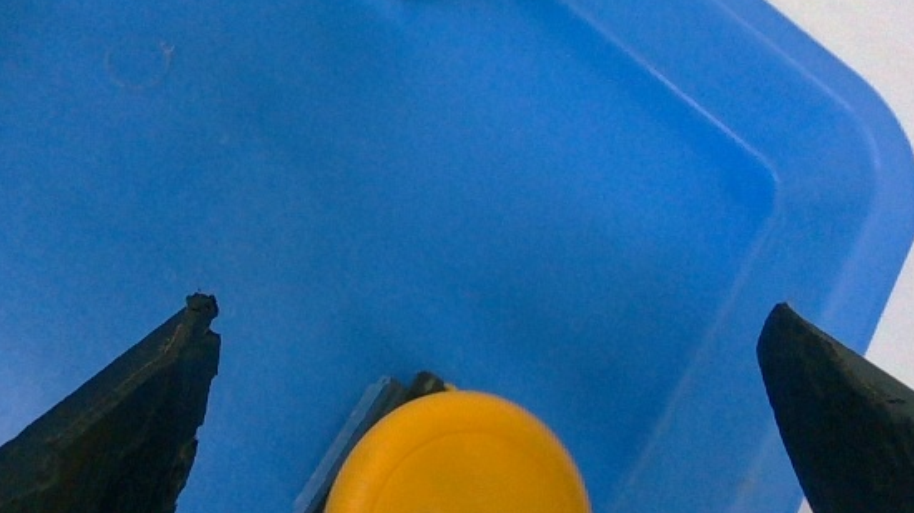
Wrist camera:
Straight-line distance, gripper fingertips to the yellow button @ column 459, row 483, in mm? about 22mm
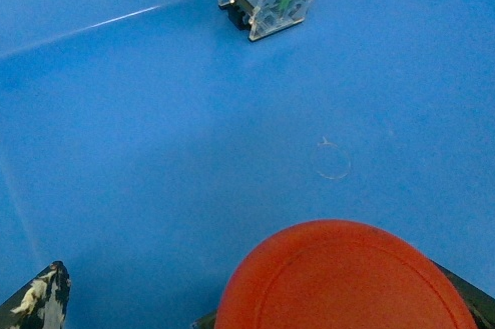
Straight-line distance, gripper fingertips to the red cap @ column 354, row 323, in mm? about 41mm
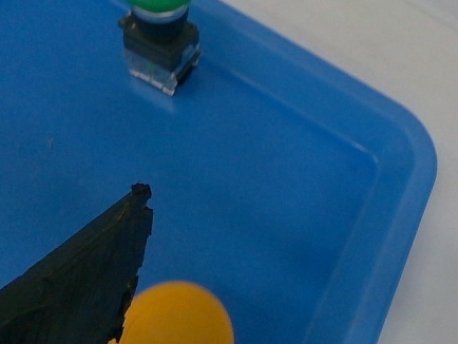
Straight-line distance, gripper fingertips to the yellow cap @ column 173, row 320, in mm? about 66mm
